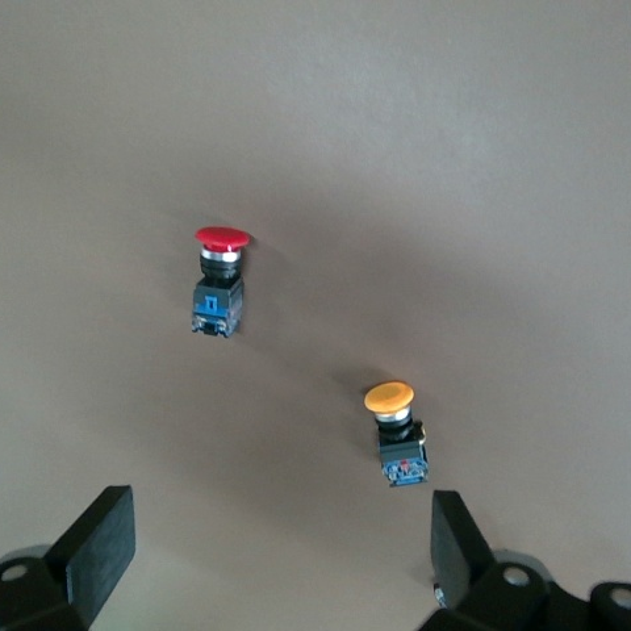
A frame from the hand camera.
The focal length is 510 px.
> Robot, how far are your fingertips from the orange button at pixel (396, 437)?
Around 24.9 cm, I'd say.
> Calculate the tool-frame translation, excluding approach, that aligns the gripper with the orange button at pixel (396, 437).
Move the gripper 7.2 cm to the right and 6.1 cm down.
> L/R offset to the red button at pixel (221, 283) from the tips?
Just about 6.1 cm to the left.
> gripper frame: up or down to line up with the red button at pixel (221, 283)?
To aim directly at the red button at pixel (221, 283), the end effector must shift, in its own frame, up.
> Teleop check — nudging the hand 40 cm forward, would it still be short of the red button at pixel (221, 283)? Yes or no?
No.
